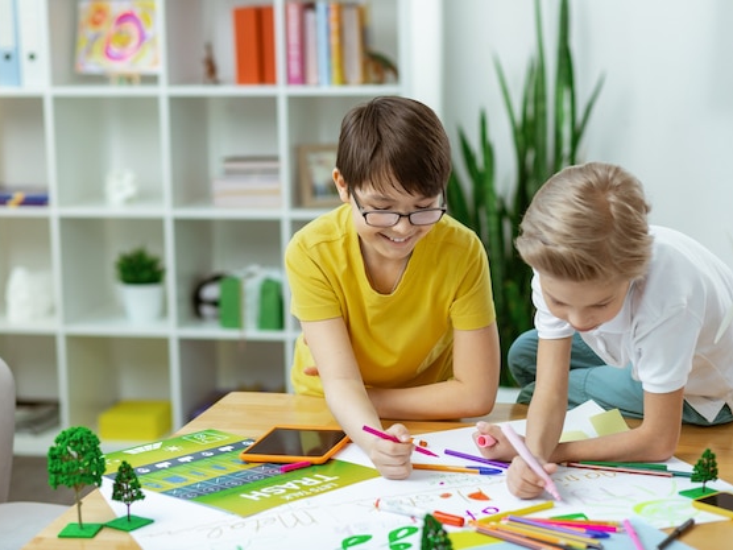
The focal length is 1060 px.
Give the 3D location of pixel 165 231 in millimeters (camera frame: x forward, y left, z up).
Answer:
(3795, 720, 156)

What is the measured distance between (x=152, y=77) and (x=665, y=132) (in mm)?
1844

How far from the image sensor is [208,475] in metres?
1.58

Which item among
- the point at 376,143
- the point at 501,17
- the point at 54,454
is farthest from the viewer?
the point at 501,17

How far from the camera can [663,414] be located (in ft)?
5.44

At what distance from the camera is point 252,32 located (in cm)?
353

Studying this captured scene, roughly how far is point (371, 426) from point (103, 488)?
1.42ft

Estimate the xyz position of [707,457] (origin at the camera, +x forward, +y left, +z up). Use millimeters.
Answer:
(1486, -477, -255)

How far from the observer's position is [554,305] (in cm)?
158

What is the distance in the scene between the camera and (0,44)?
3.61 meters

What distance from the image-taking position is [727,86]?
3.49m

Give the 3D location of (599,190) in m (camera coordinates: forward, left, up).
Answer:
(1.55, -0.34, 0.12)

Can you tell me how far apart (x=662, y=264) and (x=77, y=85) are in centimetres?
265

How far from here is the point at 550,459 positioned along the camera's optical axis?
164 cm

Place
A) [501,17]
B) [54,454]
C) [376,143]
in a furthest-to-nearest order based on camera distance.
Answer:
[501,17]
[376,143]
[54,454]

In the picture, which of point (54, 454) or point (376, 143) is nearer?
point (54, 454)

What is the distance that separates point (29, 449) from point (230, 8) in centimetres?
173

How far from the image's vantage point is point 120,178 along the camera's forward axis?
378 cm

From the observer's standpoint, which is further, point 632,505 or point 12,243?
point 12,243

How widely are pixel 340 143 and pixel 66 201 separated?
2103mm

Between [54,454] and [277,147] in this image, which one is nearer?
[54,454]

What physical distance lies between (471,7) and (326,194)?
81 cm

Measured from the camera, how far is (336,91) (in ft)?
11.2
